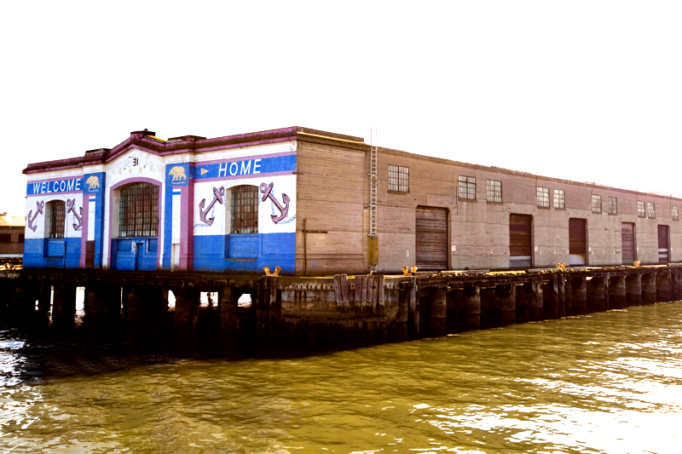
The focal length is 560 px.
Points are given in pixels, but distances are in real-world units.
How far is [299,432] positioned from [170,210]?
18.4m

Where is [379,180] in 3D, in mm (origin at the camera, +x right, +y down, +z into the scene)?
(1855, -2243, 26781)

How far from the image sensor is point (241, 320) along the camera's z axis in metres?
22.3

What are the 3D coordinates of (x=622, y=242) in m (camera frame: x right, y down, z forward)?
(22.11, 1.20, 43.94)

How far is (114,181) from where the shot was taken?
30703 millimetres

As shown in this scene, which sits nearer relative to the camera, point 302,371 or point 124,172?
point 302,371

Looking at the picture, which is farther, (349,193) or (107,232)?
(107,232)

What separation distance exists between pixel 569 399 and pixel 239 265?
15.5 metres

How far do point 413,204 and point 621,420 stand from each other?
17.6 metres

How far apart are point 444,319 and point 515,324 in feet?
15.0

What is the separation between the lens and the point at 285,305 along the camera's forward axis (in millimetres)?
20688

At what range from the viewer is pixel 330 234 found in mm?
24406

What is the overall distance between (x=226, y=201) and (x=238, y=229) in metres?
1.40

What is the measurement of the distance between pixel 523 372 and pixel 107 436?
1113cm

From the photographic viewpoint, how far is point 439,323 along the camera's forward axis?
23.8 m

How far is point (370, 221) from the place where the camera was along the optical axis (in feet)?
85.1

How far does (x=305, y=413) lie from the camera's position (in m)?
12.4

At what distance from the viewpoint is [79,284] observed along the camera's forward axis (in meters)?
28.3

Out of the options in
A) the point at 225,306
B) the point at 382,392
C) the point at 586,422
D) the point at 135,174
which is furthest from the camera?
the point at 135,174

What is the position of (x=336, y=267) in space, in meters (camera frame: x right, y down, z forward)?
(-0.20, 1.78, 24.42)

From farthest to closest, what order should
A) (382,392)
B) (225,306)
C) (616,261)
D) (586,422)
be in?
(616,261)
(225,306)
(382,392)
(586,422)

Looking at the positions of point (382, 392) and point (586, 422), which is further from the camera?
point (382, 392)

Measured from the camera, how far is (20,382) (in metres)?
15.4
